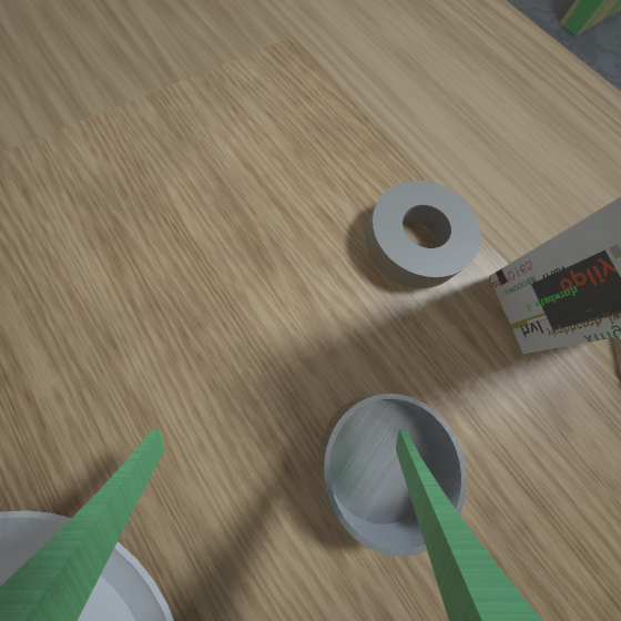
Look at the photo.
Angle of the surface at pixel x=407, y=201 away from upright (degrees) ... 89°
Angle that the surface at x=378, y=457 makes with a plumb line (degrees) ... 90°
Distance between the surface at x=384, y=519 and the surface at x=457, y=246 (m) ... 0.161 meters
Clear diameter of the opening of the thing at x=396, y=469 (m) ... 0.062 meters
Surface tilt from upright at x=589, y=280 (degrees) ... 0°
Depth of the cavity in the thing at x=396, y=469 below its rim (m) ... 0.024 meters
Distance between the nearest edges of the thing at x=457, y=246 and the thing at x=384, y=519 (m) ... 0.072 meters
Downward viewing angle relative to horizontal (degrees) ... 73°
